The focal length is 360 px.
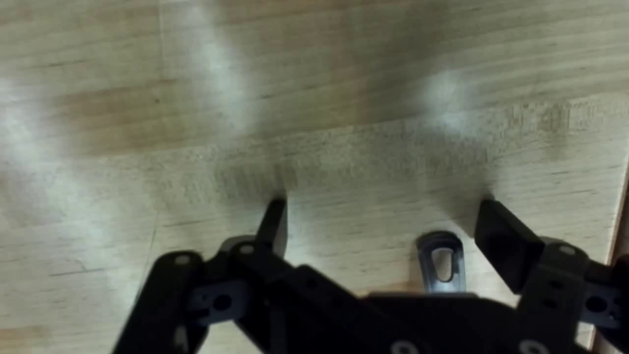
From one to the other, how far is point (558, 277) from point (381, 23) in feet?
0.322

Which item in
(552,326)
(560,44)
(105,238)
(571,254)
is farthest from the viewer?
(105,238)

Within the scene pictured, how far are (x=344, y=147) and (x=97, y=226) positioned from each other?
11.2 cm

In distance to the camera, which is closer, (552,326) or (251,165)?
(552,326)

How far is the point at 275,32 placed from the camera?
13.1 centimetres

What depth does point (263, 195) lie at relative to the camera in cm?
15.4

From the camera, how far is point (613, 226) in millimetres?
163

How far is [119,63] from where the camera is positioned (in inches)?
5.24

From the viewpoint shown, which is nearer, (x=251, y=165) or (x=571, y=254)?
(x=571, y=254)

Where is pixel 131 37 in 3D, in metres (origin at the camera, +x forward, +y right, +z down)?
(0.130, -0.066, -0.051)

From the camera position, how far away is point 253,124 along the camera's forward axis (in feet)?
0.467

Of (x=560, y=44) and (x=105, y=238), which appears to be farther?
(x=105, y=238)

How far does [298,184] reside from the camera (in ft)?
0.498

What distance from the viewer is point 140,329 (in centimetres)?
8.1

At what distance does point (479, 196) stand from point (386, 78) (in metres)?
0.066

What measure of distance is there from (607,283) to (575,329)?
0.047m

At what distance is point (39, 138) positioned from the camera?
0.468 feet

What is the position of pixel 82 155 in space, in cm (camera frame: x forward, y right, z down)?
(14.5, -9.4, -0.9)

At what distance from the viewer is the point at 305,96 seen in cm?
13.9

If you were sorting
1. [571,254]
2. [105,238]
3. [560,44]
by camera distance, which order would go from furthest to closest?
1. [105,238]
2. [560,44]
3. [571,254]

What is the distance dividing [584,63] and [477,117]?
4.3 centimetres

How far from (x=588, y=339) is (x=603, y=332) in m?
0.094

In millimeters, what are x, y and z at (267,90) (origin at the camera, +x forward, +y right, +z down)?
(138, -18, -33)
